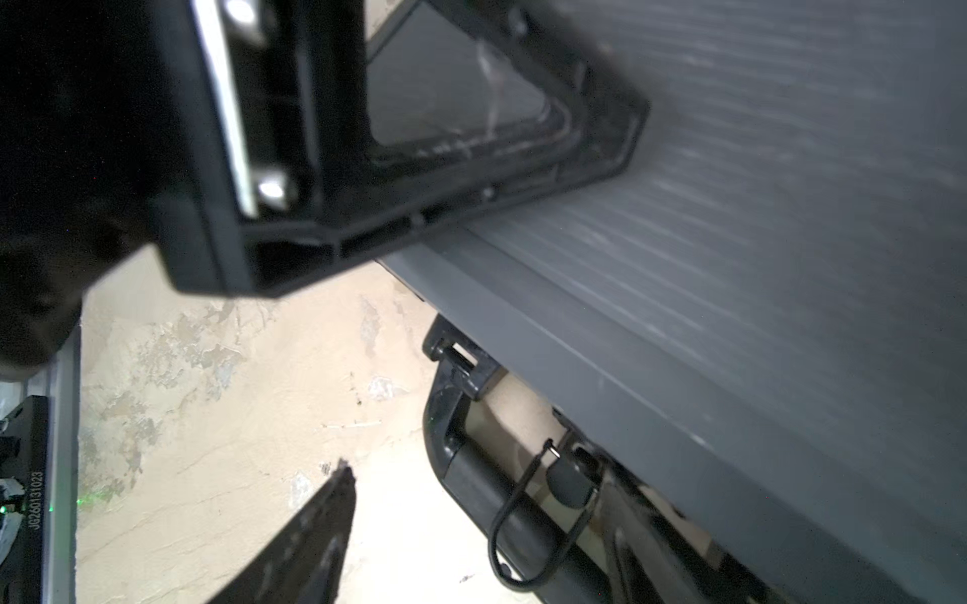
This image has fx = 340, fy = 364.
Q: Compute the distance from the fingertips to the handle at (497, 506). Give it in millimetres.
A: roughly 51 millimeters
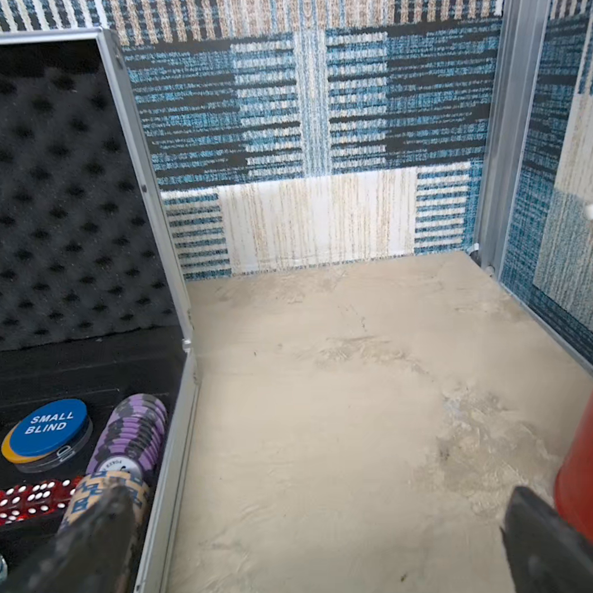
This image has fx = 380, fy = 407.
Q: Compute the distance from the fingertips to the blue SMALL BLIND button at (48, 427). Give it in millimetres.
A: roughly 269 millimeters
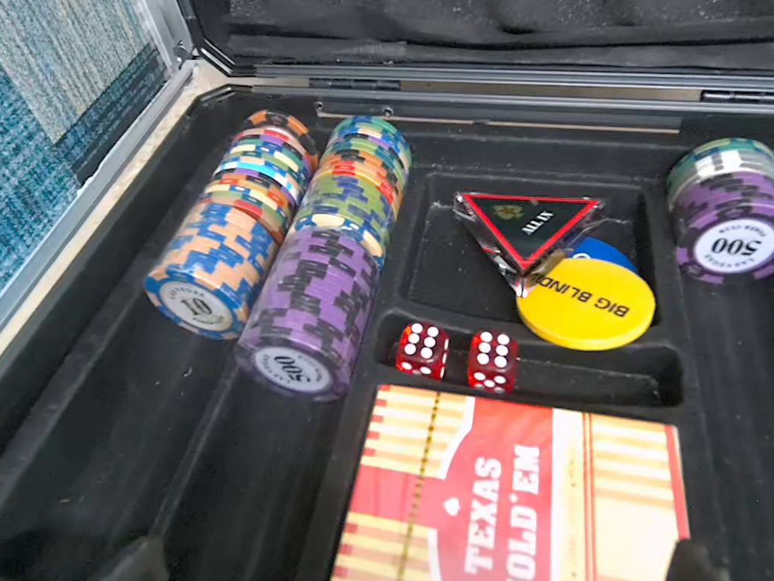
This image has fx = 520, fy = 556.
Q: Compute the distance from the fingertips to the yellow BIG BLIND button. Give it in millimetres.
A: roughly 111 millimeters
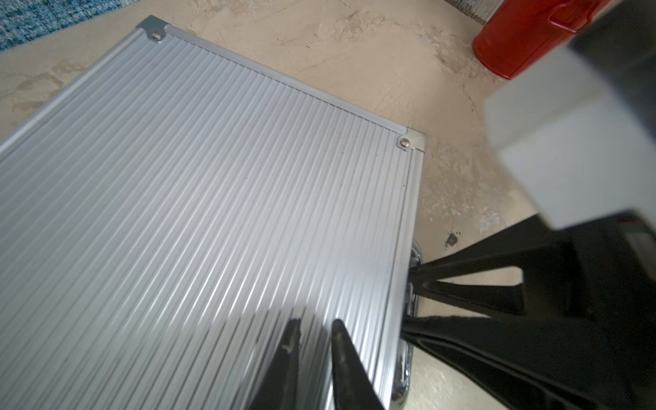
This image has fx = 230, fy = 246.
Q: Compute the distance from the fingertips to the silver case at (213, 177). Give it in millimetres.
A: roughly 89 millimeters
